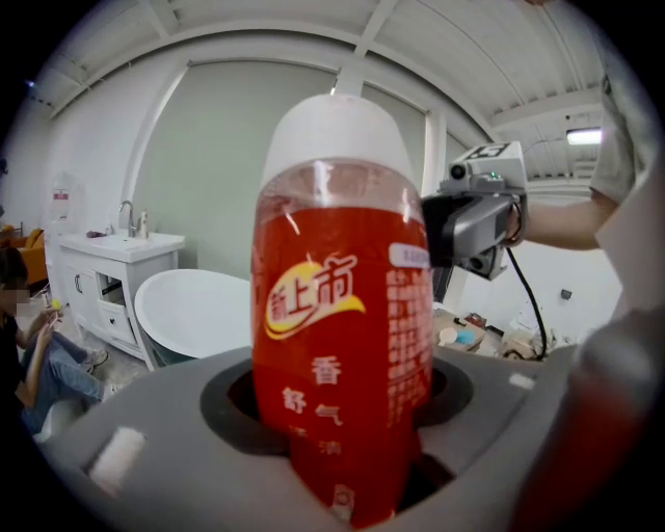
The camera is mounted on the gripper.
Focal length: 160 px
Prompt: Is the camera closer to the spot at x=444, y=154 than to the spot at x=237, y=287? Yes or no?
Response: No

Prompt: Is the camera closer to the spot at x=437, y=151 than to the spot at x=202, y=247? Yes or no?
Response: No

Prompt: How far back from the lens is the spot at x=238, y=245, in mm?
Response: It's about 1007 millimeters away.

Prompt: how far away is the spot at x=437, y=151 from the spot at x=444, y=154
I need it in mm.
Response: My estimate is 73 millimeters.

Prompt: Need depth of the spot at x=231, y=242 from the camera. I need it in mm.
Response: Depth: 988 millimeters.

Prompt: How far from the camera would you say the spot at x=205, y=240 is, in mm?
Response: 930 millimeters from the camera.

